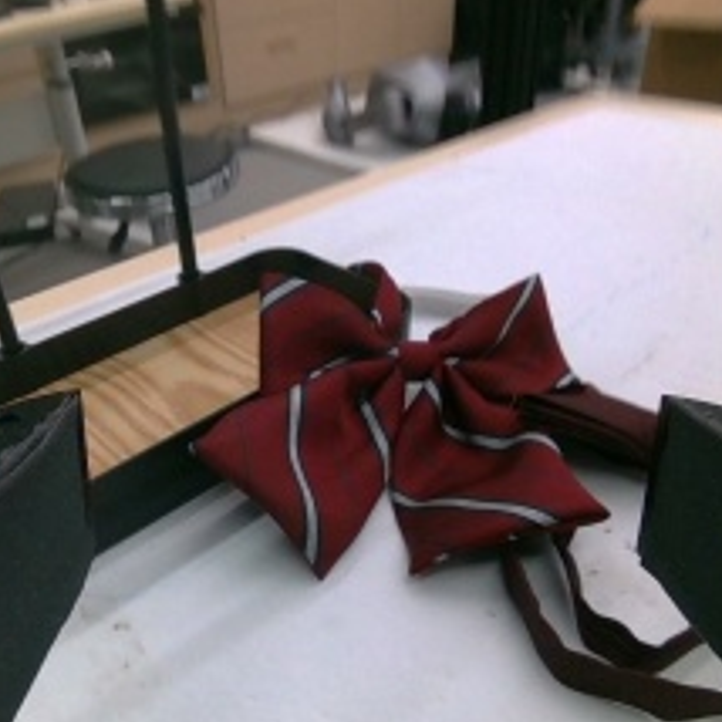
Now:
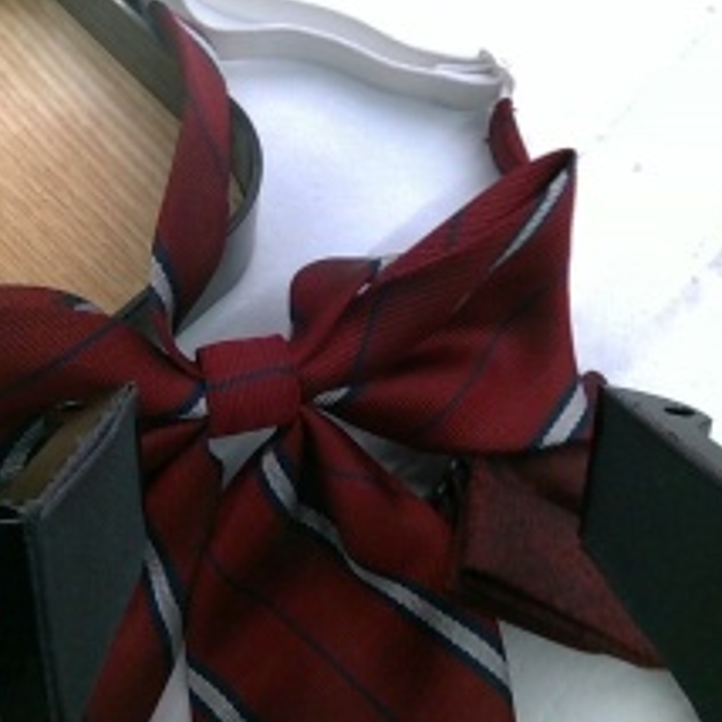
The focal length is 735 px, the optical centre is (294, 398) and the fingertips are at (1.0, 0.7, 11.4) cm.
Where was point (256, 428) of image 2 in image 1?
[423, 376]
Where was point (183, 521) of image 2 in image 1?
[391, 411]
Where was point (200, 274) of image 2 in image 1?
[393, 325]
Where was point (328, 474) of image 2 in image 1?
[458, 396]
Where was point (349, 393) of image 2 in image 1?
[459, 361]
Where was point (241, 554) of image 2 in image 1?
[419, 429]
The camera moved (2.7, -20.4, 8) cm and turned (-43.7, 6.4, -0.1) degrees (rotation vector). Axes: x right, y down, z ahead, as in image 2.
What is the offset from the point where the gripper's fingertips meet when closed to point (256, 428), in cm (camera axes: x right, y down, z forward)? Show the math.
Same point in image 1: (423, 376)
Lens distortion: small
With the camera's turn undone = (423, 376) rotated by (43.7, -6.4, 0.1) degrees = (372, -341)
Shift in y = -341 - 428 = -769 px
Pixels from centre = -341 - 398 = -739 px
Depth = (focal length * move down - pixels from centre * move ahead) / shift = (735 * (-20.4) - (-739) * 8) / (-769) = (-14994 - (-5912)) / (-769) = -9082 / (-769) = 11.8 cm
Right of the camera = (x - centre x) * depth / focal length = (256 - 294) * 11.8 / 735 = -0.6 cm
Down from the camera = (y - centre y) * depth / focal length = (428 - 398) * 11.8 / 735 = 0.5 cm
Offset = (right, down, depth) - fingertips = (-0.6, 0.5, 11.8) - (1.0, 0.7, 11.4) = (-1.6, -0.2, 0.4) cm
Is that point where the fingertips would close? maybe
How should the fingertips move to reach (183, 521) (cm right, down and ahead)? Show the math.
Same point in image 1: (391, 411)
Lens distortion: small
With the camera's turn undone = (391, 411) rotated by (43.7, -6.4, 0.1) degrees = (324, -277)
Shift in y = -277 - 521 = -798 px
Pixels from centre = -277 - 398 = -675 px
Depth = (focal length * move down - pixels from centre * move ahead) / shift = (735 * (-20.4) - (-675) * 8) / (-798) = (-14994 - (-5400)) / (-798) = -9594 / (-798) = 12.0 cm
Right of the camera = (x - centre x) * depth / focal length = (183 - 294) * 12.0 / 735 = -1.8 cm
Down from the camera = (y - centre y) * depth / focal length = (521 - 398) * 12.0 / 735 = 2.0 cm
Offset = (right, down, depth) - fingertips = (-1.8, 2.0, 12.0) - (1.0, 0.7, 11.4) = (-2.8, 1.3, 0.6) cm
Is that point where the fingertips would close? maybe
